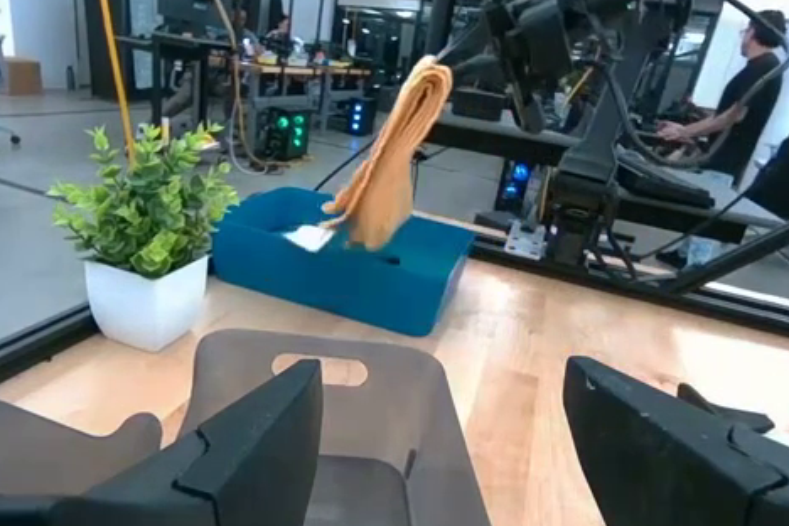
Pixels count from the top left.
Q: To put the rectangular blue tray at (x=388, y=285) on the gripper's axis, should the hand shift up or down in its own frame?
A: Move down.
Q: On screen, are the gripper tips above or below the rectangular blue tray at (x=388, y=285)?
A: In the 2D image, the gripper tips are below the rectangular blue tray at (x=388, y=285).
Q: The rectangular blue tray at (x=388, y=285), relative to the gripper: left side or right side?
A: Left, that's it.
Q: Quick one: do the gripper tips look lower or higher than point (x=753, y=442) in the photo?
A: In the photo, the gripper tips appear higher than point (x=753, y=442).
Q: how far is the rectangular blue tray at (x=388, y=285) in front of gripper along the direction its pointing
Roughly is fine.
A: Close to 38 cm.
